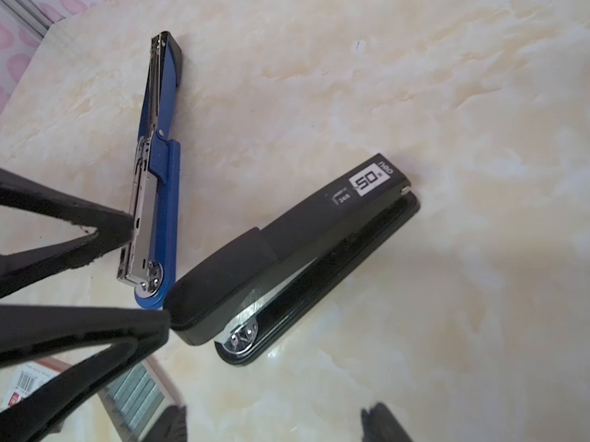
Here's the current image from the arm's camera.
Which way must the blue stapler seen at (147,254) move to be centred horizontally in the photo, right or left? right
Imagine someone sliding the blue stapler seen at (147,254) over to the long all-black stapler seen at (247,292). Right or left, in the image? right
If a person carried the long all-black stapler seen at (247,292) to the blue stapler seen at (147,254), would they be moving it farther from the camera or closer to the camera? farther
